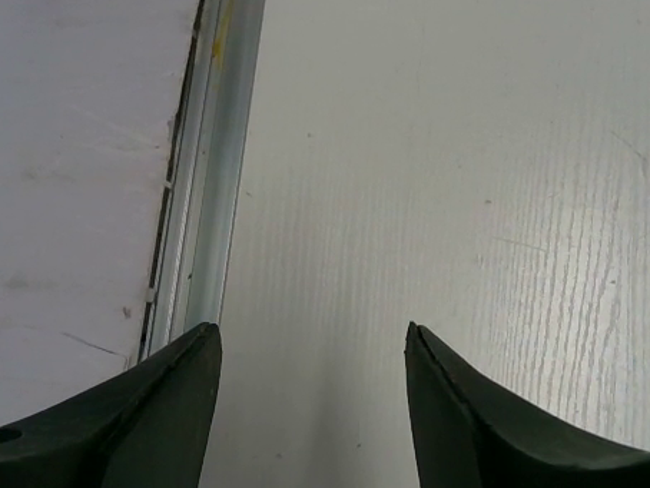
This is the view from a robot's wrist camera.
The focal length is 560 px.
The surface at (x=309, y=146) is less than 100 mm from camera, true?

no

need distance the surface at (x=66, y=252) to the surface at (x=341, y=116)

172 mm

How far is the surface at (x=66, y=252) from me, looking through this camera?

318 mm

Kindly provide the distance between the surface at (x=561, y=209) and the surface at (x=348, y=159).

113 mm

